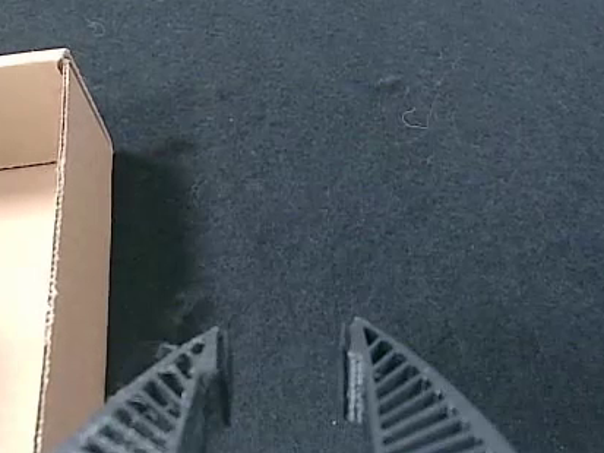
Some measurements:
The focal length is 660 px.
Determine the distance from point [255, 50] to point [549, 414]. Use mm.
Just about 186 mm.

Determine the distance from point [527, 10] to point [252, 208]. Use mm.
Just about 143 mm.

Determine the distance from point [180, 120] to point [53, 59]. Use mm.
Just about 60 mm.

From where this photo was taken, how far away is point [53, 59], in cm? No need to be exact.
It's roughly 22 cm from the lens.

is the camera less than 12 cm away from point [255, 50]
nope

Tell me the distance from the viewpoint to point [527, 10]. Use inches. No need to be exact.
I'd estimate 11 in.

